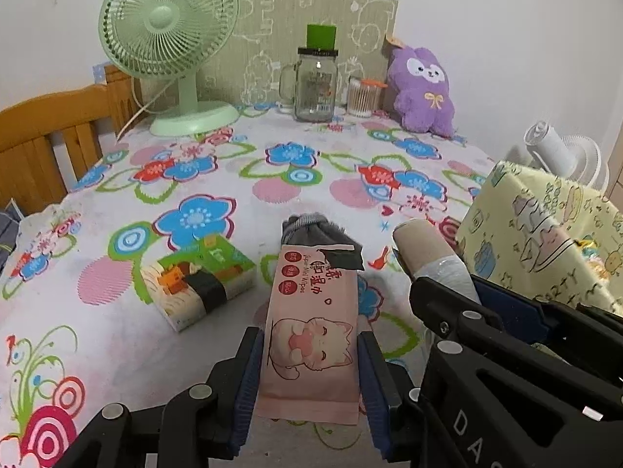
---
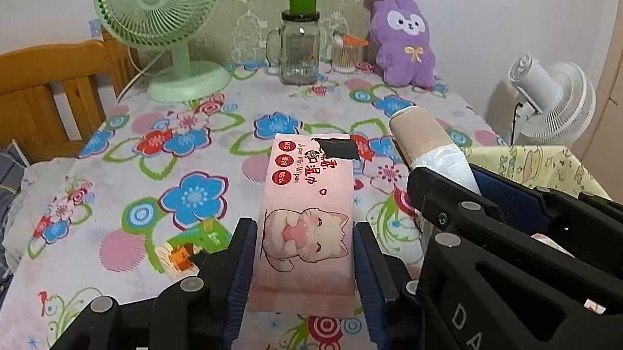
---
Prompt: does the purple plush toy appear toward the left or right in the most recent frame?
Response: right

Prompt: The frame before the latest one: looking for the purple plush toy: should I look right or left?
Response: right

